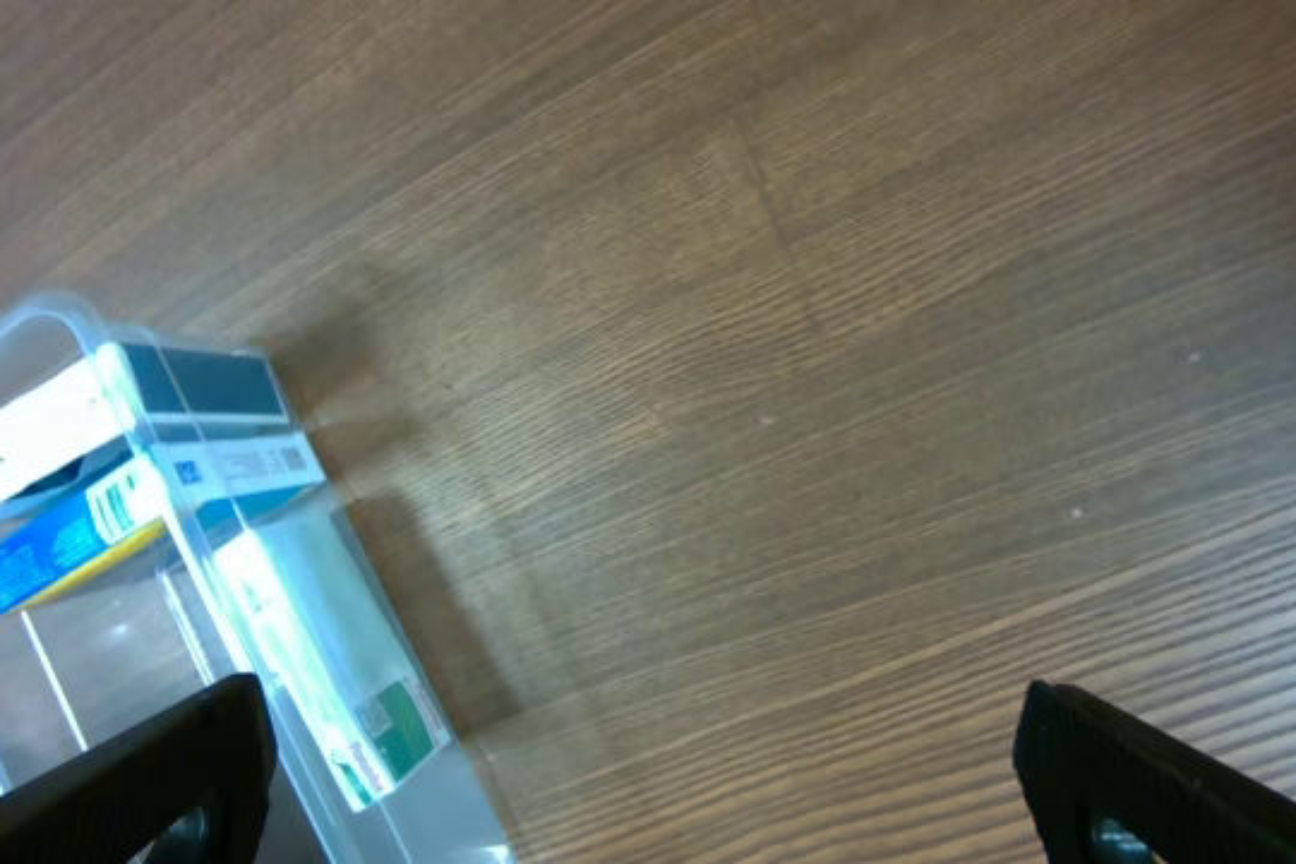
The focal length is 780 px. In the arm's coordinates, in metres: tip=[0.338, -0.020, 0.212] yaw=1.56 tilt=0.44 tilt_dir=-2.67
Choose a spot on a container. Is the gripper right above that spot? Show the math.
Container: pixel (248, 596)
Going straight down, the gripper lands at: (785, 494)
Error right in the picture ≈ -0.204 m
Error up in the picture ≈ -0.040 m
Picture right, in the arm's axes = (cos(yaw), sin(yaw)) = (cos(1.56), sin(1.56)) = (0.011, 1.000)
Picture up, in the arm's axes = (-sin(yaw), cos(yaw)) = (-1.000, 0.011)
Move = error right · picture right + error up · picture up = -0.204 · (0.011, 1.000) + (-0.040) · (-1.000, 0.011) = (0.038, -0.204) m
New position = tip + move = (0.338, -0.020) + (0.038, -0.204) = (0.376, -0.224) m
Length of the move = √(0.038² + (-0.204)²) = 0.208 m
Lined up (within 0.02 m)? 0.208 ≥ 0.02, so no
